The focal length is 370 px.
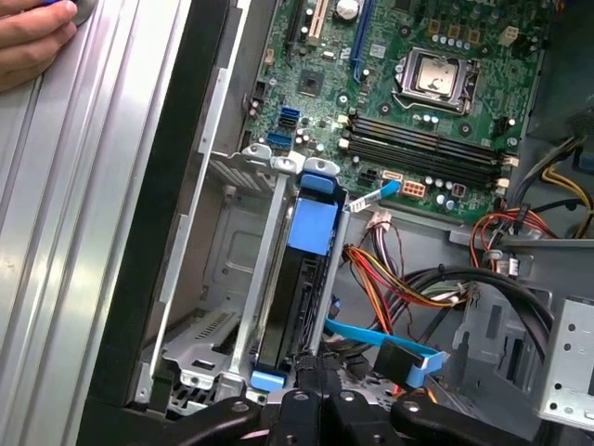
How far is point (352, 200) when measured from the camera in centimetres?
34.3

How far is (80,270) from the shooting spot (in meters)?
0.35

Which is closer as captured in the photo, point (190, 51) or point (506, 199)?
point (190, 51)

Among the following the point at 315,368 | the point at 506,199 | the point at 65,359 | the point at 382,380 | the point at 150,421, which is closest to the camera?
the point at 315,368

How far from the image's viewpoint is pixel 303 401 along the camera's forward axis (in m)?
0.11

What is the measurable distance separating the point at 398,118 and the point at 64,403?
419 mm

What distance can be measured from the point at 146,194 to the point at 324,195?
9.0 cm

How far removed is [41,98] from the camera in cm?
36.0

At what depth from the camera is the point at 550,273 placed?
0.819 ft

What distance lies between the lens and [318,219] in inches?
7.56

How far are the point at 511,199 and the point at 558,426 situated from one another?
20.0cm

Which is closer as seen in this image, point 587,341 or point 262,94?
point 587,341

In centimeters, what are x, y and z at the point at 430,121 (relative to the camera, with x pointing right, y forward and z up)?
(12.1, 33.0, 9.6)

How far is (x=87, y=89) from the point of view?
36.0 centimetres

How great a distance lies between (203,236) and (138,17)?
236 mm

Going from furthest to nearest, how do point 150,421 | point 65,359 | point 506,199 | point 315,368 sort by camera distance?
point 65,359
point 506,199
point 150,421
point 315,368

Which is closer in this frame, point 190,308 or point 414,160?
point 190,308

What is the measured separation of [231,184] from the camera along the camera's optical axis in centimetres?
33.3

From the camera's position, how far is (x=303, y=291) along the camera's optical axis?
19.6 centimetres

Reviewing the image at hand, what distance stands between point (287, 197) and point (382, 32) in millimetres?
230

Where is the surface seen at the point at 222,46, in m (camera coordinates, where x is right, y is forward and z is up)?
(-0.037, 0.184, 0.091)

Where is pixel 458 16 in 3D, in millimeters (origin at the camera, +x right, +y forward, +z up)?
(150, 337, 196)

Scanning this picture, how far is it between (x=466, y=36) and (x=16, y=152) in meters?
0.45
